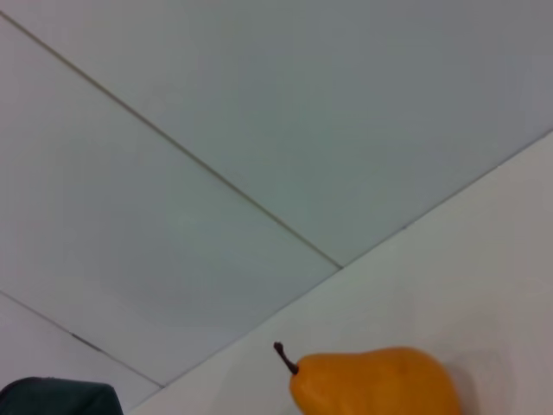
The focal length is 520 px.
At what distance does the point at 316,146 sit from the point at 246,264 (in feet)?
0.546

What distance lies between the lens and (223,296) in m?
0.584

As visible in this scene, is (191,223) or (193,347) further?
(193,347)

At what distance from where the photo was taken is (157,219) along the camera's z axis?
524 mm

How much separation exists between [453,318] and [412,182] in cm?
13.8

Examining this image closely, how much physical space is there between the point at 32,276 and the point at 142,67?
341mm

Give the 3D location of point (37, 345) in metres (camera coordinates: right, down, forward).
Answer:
(-0.342, 0.190, 0.738)

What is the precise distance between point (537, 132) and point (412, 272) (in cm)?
14.1

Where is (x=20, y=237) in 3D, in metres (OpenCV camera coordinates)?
(-0.290, 0.031, 0.585)

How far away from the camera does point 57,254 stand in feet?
1.939

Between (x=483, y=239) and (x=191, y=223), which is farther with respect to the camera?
(x=191, y=223)

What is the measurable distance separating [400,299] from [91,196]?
0.314m

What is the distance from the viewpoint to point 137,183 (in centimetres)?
49.9

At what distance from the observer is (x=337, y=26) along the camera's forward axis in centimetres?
37.8

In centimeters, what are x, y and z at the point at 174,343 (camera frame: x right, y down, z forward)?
(-13.6, 17.0, 66.6)

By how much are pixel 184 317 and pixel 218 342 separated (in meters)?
0.056

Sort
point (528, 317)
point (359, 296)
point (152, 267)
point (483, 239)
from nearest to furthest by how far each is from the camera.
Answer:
point (528, 317), point (483, 239), point (359, 296), point (152, 267)

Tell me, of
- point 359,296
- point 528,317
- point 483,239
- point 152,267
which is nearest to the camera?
point 528,317

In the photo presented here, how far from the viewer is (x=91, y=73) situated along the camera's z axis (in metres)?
0.433

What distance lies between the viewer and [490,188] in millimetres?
408

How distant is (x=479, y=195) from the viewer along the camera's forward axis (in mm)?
414

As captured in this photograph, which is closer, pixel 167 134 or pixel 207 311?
pixel 167 134

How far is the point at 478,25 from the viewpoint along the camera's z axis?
0.361 metres
